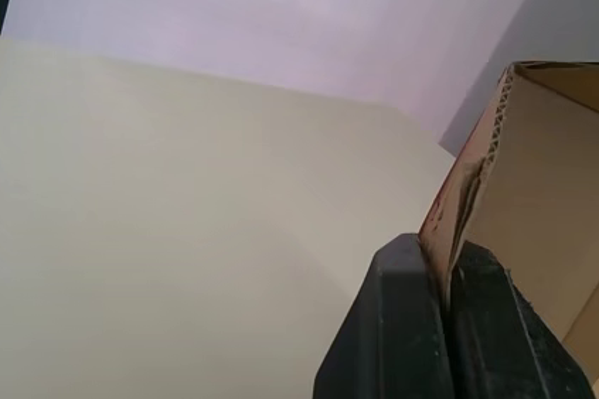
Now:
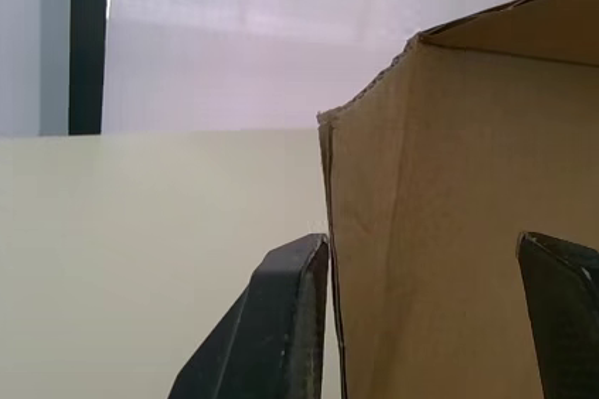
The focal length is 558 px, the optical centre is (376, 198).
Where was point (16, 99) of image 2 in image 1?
out of view
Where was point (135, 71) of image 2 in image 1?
out of view
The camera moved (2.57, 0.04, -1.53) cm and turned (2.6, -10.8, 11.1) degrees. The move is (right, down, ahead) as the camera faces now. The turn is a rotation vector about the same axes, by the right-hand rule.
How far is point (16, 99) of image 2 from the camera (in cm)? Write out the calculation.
Match in image 1: out of view, so can't triangulate
Depth by eye ~ 59.4 cm
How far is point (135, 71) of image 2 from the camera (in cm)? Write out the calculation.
Match in image 1: out of view, so can't triangulate
Depth by eye ~ 67.0 cm
